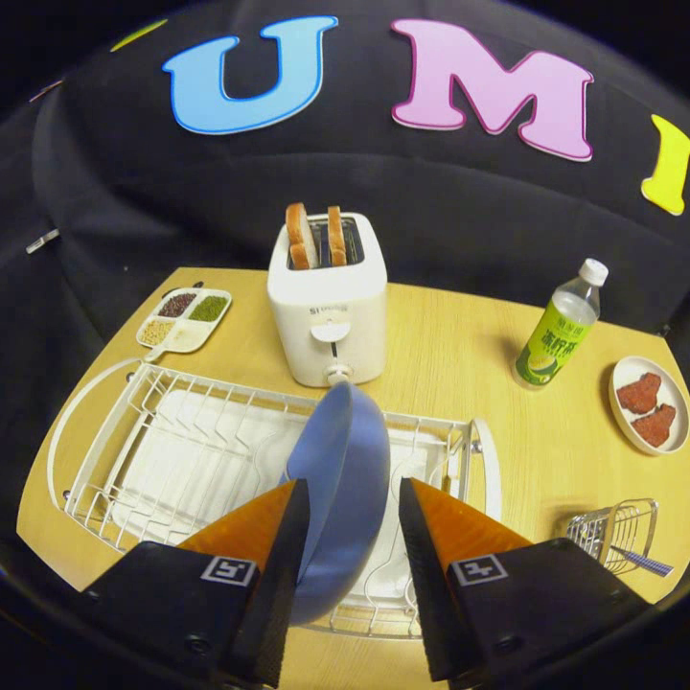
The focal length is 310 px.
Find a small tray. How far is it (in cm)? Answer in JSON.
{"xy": [188, 332], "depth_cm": 43.2}
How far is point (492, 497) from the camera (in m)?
0.174
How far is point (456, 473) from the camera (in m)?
0.305
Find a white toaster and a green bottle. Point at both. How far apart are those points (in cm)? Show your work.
White toaster: pixel (329, 298), depth: about 27.5 cm
Green bottle: pixel (571, 312), depth: about 28.3 cm
Difference across the image: about 25.6 cm
Depth difference = 28.3 - 27.5 = 0.8 cm
Total distance = sqrt(difference across the image^2 + depth difference^2) = sqrt(25.6^2 + 0.8^2) = 25.6 cm
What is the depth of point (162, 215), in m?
0.502
